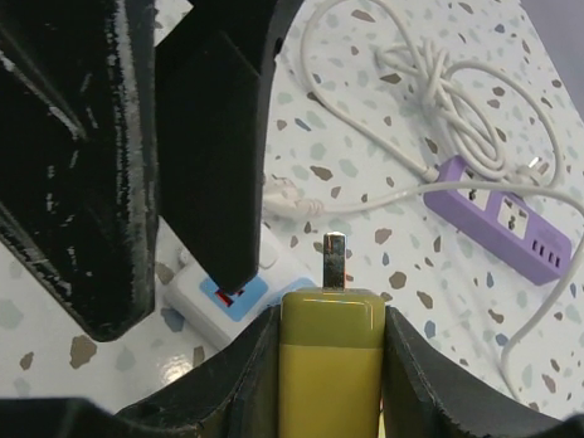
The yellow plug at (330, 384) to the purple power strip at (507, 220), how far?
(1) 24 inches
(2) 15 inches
(2) 15 inches
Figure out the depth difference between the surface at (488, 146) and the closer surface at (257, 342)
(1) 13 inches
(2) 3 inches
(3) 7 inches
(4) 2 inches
(1) 13 inches
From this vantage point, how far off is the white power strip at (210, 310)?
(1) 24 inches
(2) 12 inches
(2) 12 inches
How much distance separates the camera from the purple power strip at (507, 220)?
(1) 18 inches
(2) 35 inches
(1) 18 inches
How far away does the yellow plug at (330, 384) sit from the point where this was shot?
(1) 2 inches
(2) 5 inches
(2) 5 inches
